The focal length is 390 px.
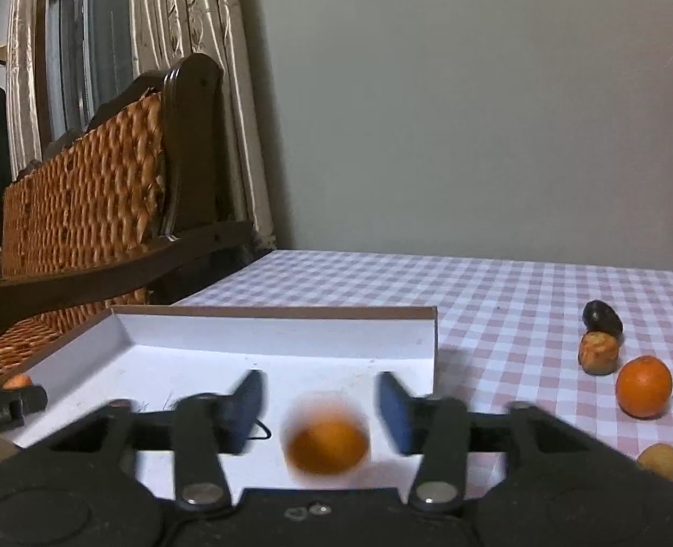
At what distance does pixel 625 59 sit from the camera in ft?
1.18

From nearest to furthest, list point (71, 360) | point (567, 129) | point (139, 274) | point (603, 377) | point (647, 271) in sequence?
1. point (603, 377)
2. point (71, 360)
3. point (647, 271)
4. point (567, 129)
5. point (139, 274)

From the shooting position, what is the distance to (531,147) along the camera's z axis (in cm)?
47.6

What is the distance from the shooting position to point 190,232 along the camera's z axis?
1.961ft

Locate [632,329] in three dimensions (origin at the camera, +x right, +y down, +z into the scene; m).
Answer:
(0.268, 0.048, 0.284)

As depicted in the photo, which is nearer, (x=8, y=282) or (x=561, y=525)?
(x=561, y=525)

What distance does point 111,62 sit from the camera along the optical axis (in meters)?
1.11

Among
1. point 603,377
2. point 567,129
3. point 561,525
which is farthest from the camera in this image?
point 567,129

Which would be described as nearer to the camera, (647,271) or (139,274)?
(647,271)

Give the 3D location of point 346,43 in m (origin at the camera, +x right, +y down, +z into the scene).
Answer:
(0.019, -0.375, 0.574)

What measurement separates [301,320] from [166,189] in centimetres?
44.1

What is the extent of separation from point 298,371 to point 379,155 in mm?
415

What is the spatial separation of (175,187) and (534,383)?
1.944 ft

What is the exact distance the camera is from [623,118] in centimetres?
39.0

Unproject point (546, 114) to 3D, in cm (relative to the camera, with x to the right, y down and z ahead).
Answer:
(28.3, -21.3, 45.1)

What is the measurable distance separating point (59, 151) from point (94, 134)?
14.43 inches

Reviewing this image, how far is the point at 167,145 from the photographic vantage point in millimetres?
614

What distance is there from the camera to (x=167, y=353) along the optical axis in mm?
349

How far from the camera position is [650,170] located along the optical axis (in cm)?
38.8

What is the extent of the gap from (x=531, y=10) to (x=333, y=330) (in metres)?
0.50

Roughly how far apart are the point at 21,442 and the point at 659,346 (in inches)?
20.40

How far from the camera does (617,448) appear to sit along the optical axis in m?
0.17

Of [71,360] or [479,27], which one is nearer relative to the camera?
[71,360]
